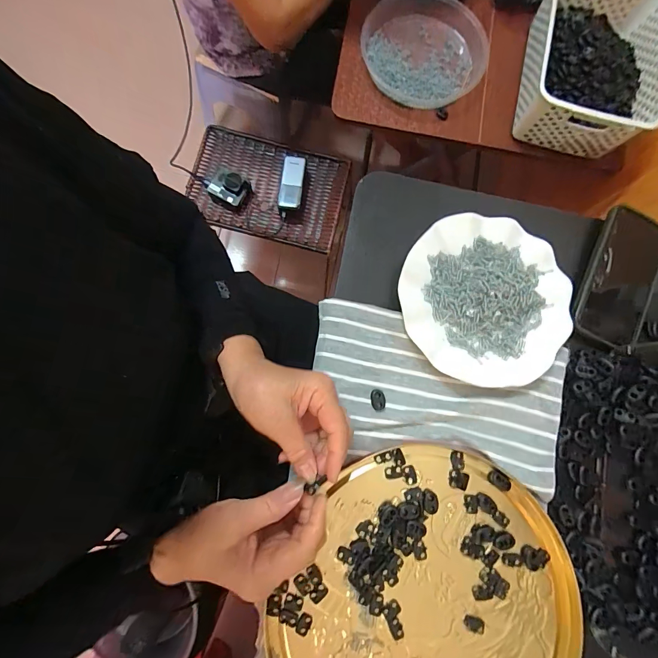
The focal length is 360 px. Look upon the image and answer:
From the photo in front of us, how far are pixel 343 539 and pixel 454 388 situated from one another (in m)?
0.192

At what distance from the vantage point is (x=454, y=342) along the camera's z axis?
38.9 cm

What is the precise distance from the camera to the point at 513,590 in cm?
35.5

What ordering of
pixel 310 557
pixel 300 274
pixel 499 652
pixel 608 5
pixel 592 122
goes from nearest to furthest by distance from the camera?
pixel 310 557 → pixel 499 652 → pixel 592 122 → pixel 608 5 → pixel 300 274

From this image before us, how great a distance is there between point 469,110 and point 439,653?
0.834 m

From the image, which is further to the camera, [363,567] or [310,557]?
[363,567]

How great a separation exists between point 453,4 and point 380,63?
192mm

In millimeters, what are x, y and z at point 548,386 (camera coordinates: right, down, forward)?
(237, 62, 387)

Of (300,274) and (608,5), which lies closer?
(608,5)

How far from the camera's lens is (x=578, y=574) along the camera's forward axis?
360 mm

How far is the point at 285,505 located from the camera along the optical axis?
11.38 inches

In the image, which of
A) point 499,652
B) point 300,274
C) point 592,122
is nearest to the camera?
point 499,652

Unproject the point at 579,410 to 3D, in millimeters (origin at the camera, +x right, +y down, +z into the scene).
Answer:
(269, 87, 386)

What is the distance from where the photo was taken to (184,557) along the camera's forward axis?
0.274 meters

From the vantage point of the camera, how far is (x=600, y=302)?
1.722 ft

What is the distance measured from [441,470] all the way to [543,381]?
147 millimetres

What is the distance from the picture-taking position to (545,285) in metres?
0.400

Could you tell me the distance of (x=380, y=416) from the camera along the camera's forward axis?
14.82 inches

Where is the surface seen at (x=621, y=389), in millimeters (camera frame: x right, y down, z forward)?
(305, 63, 374)

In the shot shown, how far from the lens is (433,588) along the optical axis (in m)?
0.352

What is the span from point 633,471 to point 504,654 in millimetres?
224

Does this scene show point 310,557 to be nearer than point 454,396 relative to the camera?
Yes

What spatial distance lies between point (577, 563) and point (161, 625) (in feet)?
2.373
